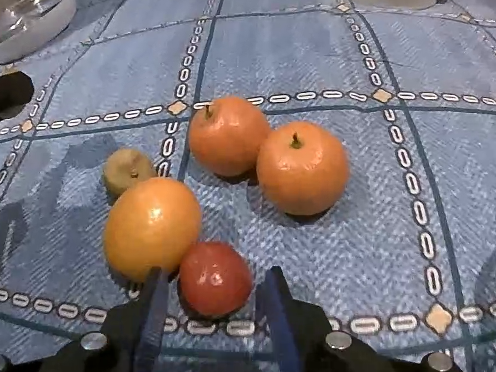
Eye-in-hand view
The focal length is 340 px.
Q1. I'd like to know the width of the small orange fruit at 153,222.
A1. 34 mm

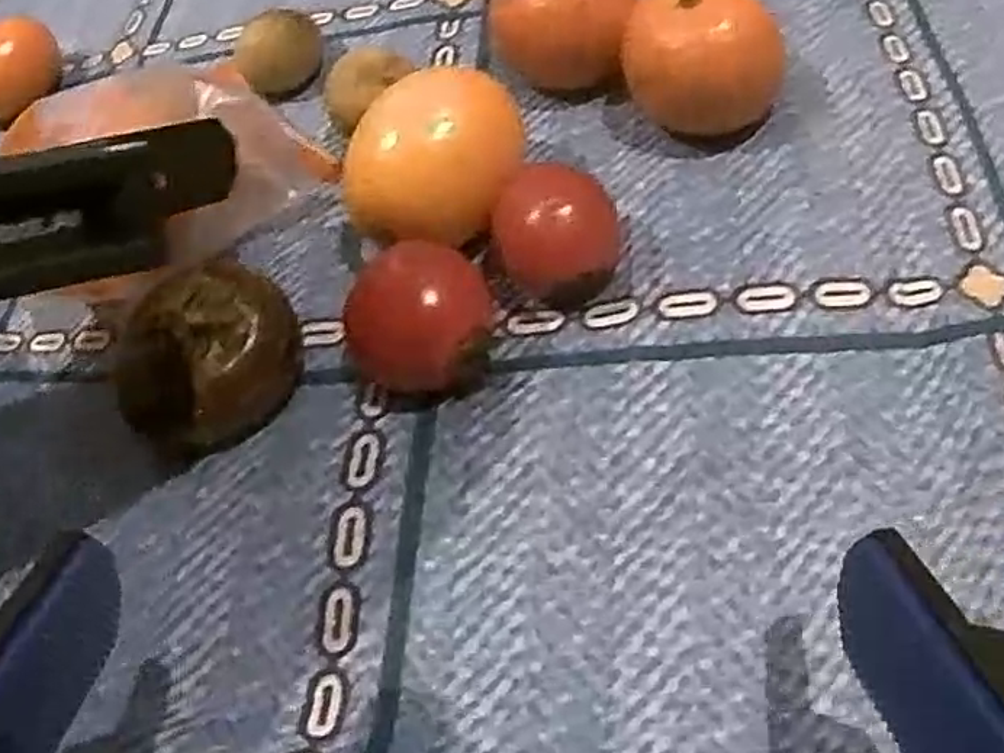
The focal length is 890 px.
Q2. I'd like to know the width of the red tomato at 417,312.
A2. 29 mm

